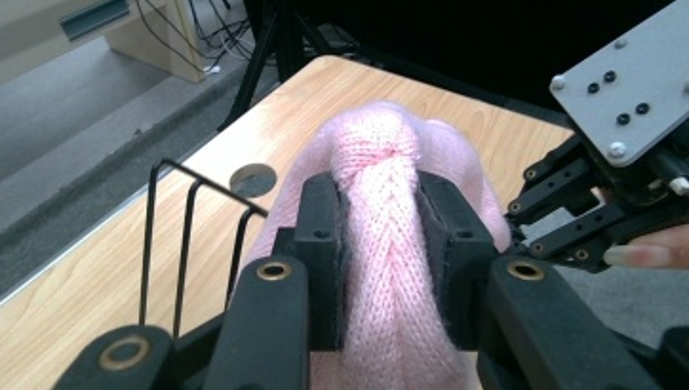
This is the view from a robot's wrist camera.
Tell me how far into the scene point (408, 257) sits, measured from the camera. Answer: The photo places point (408, 257) at a depth of 3.3 in.
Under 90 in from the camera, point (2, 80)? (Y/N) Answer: Y.
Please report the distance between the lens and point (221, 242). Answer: The distance from the camera to point (221, 242) comes out to 14.8 in.
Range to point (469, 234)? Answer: Along the camera's viewing axis, point (469, 234) is 3.1 in out.
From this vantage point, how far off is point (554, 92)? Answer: Relative to the camera, point (554, 92) sits at a depth of 7.5 in.
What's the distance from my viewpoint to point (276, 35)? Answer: The distance between the lens and point (276, 35) is 54.2 in.
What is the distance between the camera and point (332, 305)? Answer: Relative to the camera, point (332, 305) sits at a depth of 3.1 in.
